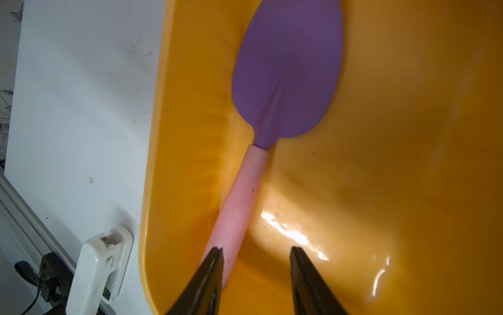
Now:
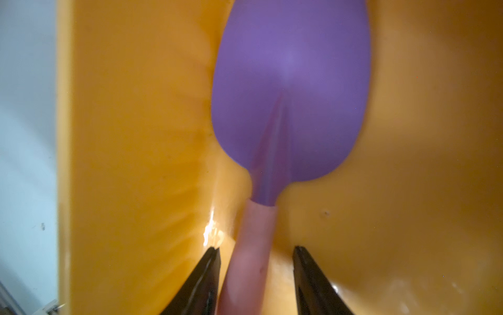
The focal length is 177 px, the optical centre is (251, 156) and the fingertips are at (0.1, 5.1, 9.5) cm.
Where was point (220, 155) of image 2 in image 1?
[237, 117]
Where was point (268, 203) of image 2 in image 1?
[264, 147]
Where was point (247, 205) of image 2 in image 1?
[249, 148]
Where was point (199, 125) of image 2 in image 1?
[224, 90]
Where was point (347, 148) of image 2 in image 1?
[322, 113]
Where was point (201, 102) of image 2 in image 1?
[227, 71]
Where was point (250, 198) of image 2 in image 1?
[252, 144]
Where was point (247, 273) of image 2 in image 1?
[243, 189]
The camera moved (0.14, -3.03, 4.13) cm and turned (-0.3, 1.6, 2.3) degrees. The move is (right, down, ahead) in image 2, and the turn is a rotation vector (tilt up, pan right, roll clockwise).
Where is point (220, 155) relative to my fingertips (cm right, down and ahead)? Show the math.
In image 1: (237, 117)
Lens distortion: small, but non-square pixels can throw off triangulation
Depth by eye: about 10.1 cm
Right of the camera = (x - centre x) * depth / focal length = (220 - 251) * 10.1 / 177 = -1.8 cm
Down from the camera = (y - centre y) * depth / focal length = (155 - 156) * 10.1 / 177 = -0.1 cm
From the fingertips = (right, down, depth) - fingertips = (-1.8, -0.1, 10.1) - (0.1, 5.1, 9.5) = (-1.9, -5.2, 0.6) cm
Between the fingers? no
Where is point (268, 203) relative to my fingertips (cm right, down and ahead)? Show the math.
In image 1: (264, 147)
Lens distortion: small, but non-square pixels can throw off triangulation
Depth by eye: about 8.6 cm
Right of the camera: about 0.9 cm
Down from the camera: about 2.1 cm
From the fingertips = (right, down, depth) - fingertips = (0.9, 2.1, 8.6) - (0.1, 5.1, 9.5) = (0.8, -3.0, -0.9) cm
Between the fingers? no
